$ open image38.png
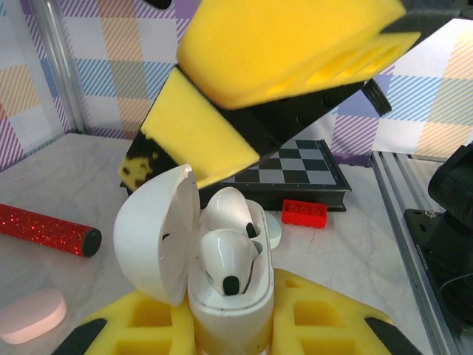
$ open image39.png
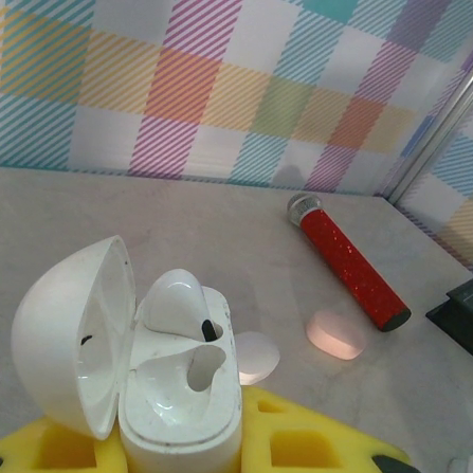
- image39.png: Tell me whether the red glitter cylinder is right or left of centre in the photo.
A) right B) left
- A
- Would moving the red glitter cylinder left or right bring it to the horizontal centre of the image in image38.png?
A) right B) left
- A
